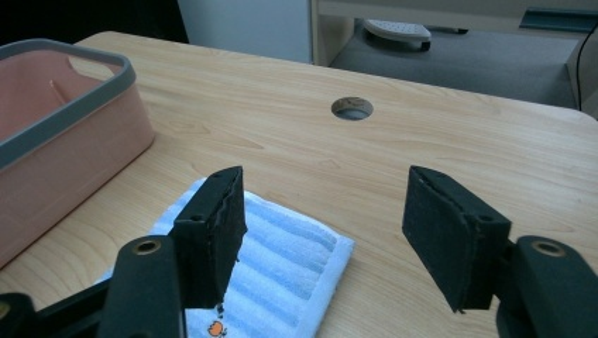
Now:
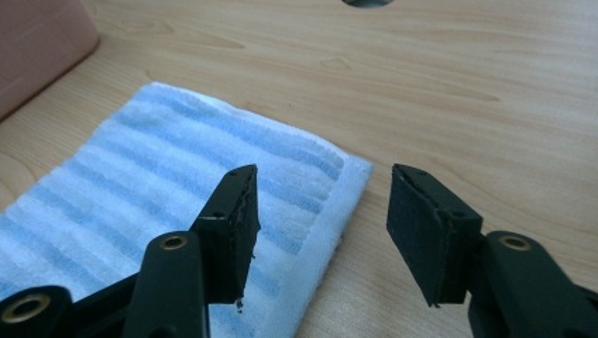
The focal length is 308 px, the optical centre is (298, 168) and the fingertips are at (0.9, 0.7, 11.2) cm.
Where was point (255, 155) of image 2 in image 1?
[279, 233]
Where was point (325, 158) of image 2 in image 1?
[325, 237]
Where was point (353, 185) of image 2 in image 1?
[343, 255]
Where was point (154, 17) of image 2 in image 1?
[194, 120]
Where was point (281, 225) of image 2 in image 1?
[297, 281]
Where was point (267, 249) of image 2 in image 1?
[288, 297]
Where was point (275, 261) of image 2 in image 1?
[294, 304]
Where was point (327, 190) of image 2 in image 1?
[327, 258]
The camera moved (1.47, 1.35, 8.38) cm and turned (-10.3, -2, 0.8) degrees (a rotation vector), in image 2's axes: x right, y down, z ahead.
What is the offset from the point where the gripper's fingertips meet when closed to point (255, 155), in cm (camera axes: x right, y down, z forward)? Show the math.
In image 1: (279, 233)
Lens distortion: small
Corrected for the turn = (279, 233) rotated by (10.3, 2, -0.8) degrees = (291, 177)
Disparity in x = 291 - 255 = 36 px
Pixels from centre = 291 - 298 = -7 px
Depth = (focal length · move right - pixels from centre · move ahead) / disparity = (308 · 1.47 - (-7) · 8.38) / 36 = (452.76 - (-58.66)) / 36 = 511.42 / 36 = 14.2 cm
Right of the camera = (x - centre x) · depth / focal length = (255 - 298) · 14.2 / 308 = -2.0 cm
Down from the camera = (y - centre y) · depth / focal length = (155 - 168) · 14.2 / 308 = -0.6 cm
Offset = (right, down, depth) - fingertips = (-2.0, -0.6, 14.2) - (0.9, 0.7, 11.2) = (-2.9, -1.3, 3.0) cm
Between the fingers? no
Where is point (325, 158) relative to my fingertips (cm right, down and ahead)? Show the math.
In image 1: (325, 237)
Lens distortion: small
Corrected for the turn = (325, 237) rotated by (10.3, 2, -0.8) degrees = (336, 180)
Disparity in y = 180 - 158 = 22 px
Pixels from centre = 180 - 168 = 12 px
Depth = (focal length · move down - pixels from centre · move ahead) / disparity = (308 · 1.35 - 12 · 8.38) / 22 = (415.8 - 100.56) / 22 = 315.24 / 22 = 14.3 cm
Right of the camera = (x - centre x) · depth / focal length = (325 - 298) · 14.3 / 308 = 1.3 cm
Down from the camera = (y - centre y) · depth / focal length = (158 - 168) · 14.3 / 308 = -0.5 cm
Offset = (right, down, depth) - fingertips = (1.3, -0.5, 14.3) - (0.9, 0.7, 11.2) = (0.4, -1.2, 3.1) cm
Between the fingers? no
